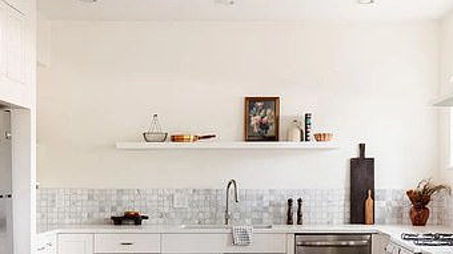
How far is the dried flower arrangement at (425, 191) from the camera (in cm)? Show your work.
Edge pixels: (410, 203), (445, 183)
True size ≈ 35.3 cm
Apparent size = √((445 − 410)² + (203 − 183)²) = 40 px
Focal length ≈ 660 px
Depth = focal length × true size ÷ apparent size = 660 × 35.3 ÷ 40 = 582.4 cm
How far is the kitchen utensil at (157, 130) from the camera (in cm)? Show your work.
Edge pixels: (155, 113), (155, 142)
True size ≈ 25.4 cm
Apparent size = 142 − 113 = 29 px
Depth = focal length × true size ÷ apparent size = 660 × 25.4 ÷ 29 = 578.1 cm
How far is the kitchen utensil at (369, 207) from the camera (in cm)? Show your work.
Edge pixels: (369, 189), (370, 225)
True size ≈ 32.1 cm
Apparent size = √((370 − 369)² + (225 − 189)²) = 36 px
Depth = focal length × true size ÷ apparent size = 660 × 32.1 ÷ 36 = 588.5 cm
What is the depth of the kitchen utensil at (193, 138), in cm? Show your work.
Edge pixels: (169, 138), (215, 138)
True size ≈ 39.7 cm
Apparent size = 215 − 169 = 46 px
Depth = focal length × true size ÷ apparent size = 660 × 39.7 ÷ 46 = 569.6 cm
